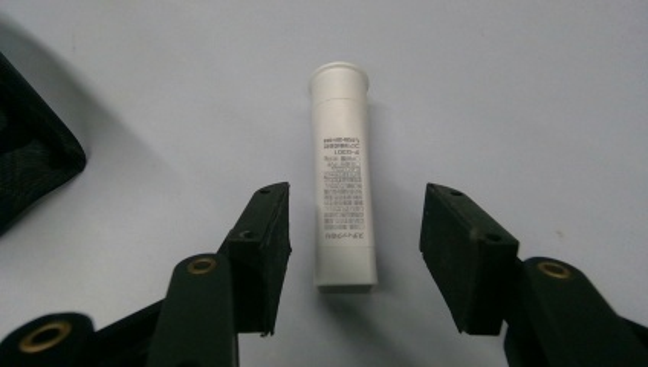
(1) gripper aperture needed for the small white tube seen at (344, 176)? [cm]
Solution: 1.9 centimeters
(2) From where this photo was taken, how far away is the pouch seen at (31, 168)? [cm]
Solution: 12.9 centimeters
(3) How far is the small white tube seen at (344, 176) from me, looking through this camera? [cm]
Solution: 11.6 centimeters
